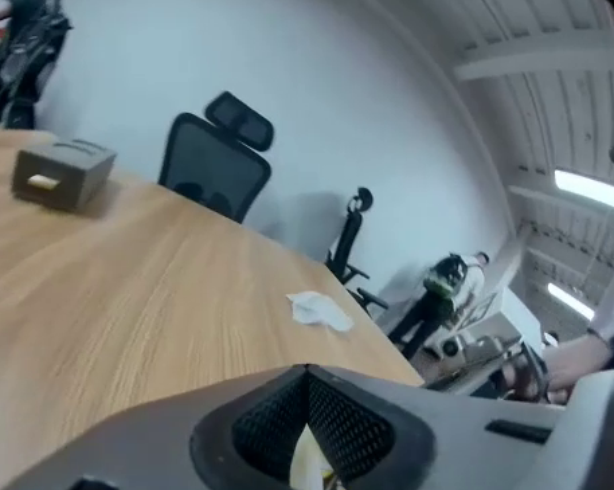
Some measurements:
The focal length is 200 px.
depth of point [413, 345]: 173 cm
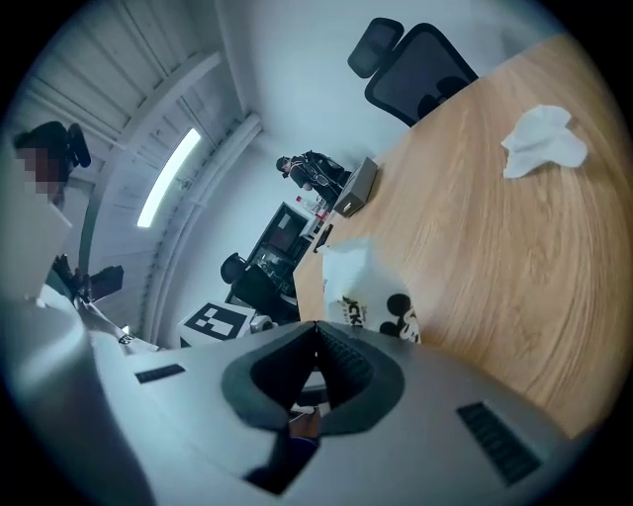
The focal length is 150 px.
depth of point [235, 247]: 271 cm
